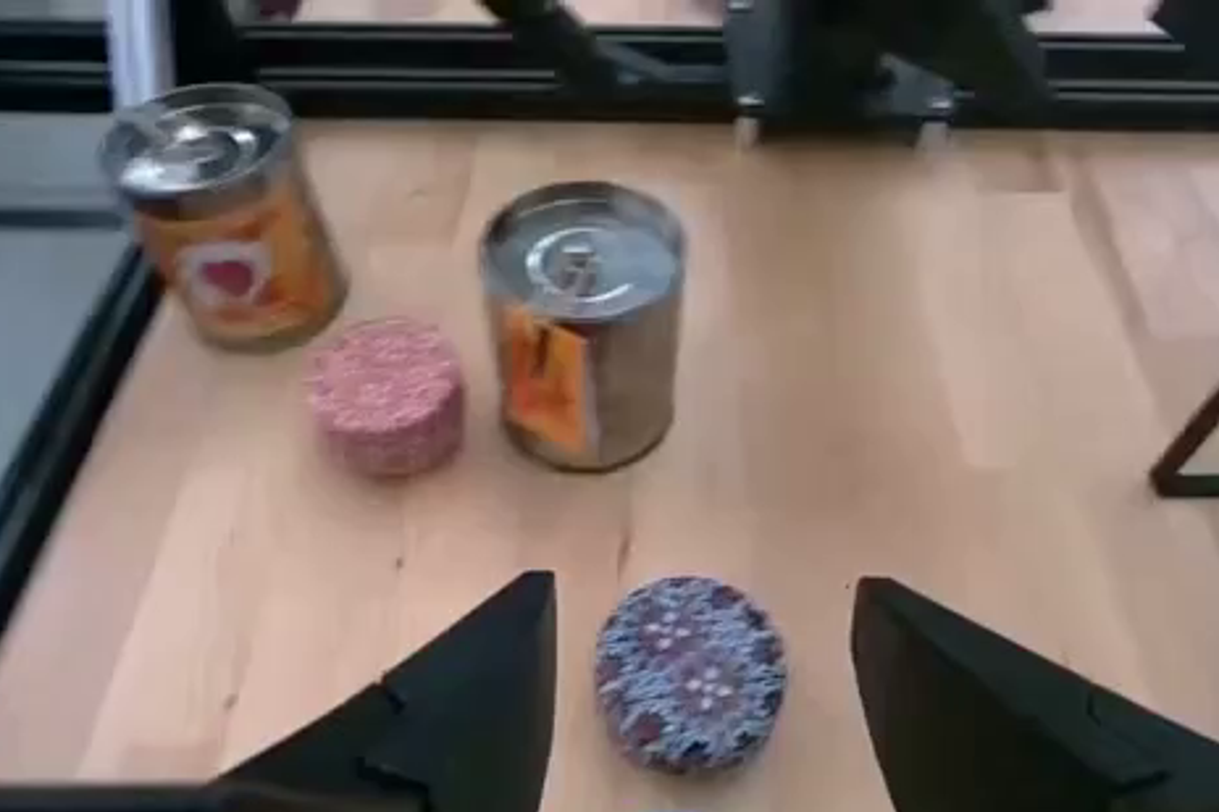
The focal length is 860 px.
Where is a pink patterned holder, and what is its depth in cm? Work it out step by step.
Location: (384, 377)
Edges: (387, 319), (387, 476)
Size in pixels = 476 - 319 = 157 px
True size ≈ 6.5 cm
Depth = focal length × true size / size in pixels = 860 × 6.5 / 157 = 35.6 cm
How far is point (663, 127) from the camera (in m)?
0.500
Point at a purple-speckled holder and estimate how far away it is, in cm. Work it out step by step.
Location: (694, 674)
Edges: (692, 579), (692, 771)
Size in pixels = 771 - 579 = 192 px
True size ≈ 6.1 cm
Depth = focal length × true size / size in pixels = 860 × 6.1 / 192 = 27.3 cm
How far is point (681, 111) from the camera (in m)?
0.501
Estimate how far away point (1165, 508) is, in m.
0.352
